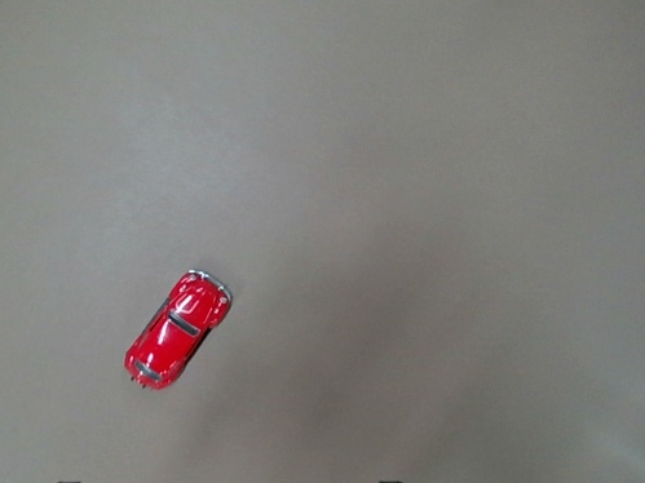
Question: To grasp the red beetle toy at pixel <176, 331>, what opening width is needed? Give it in centimetres. A rough figure will do.
Answer: 4 cm or so.

Question: wondering how long the red beetle toy at pixel <176, 331> is
Give it in centimetres. A rough figure will do.
Answer: I make the red beetle toy at pixel <176, 331> about 11 cm.

Question: How far does the red beetle toy at pixel <176, 331> lie from the point of view of this shot? Give it in centimetres. A rough figure will do.
Answer: Around 40 cm.

